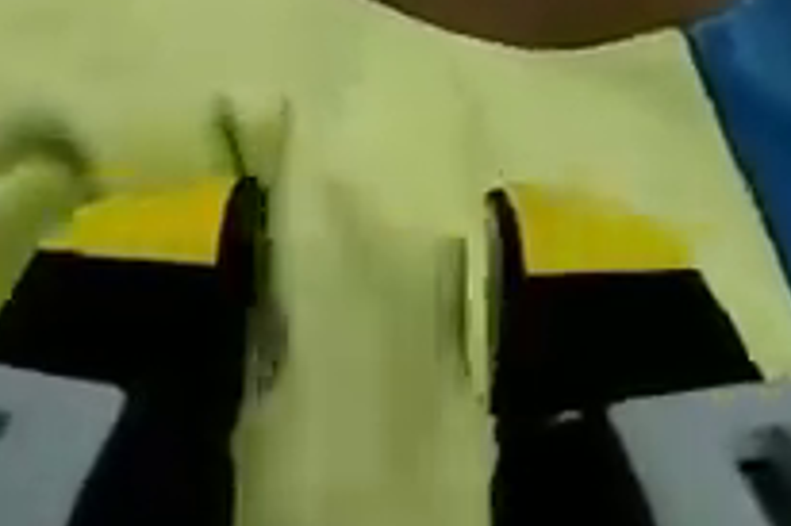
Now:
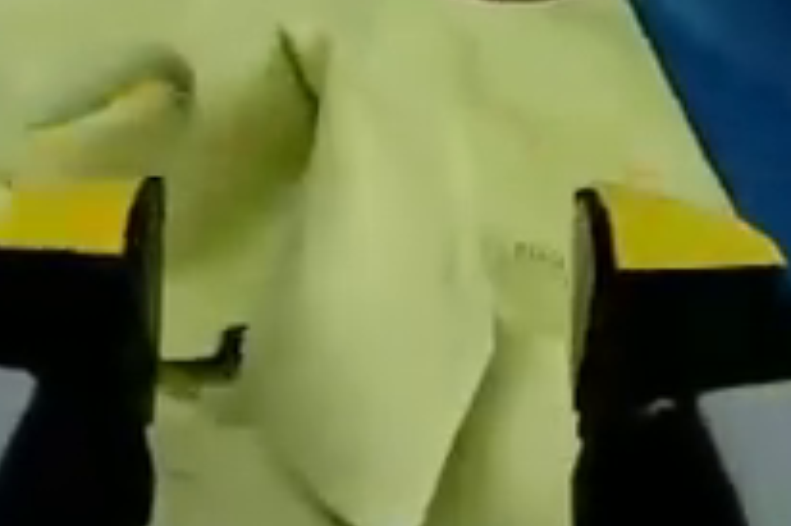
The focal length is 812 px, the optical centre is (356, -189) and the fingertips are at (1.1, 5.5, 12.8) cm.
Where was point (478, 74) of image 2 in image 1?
[486, 145]
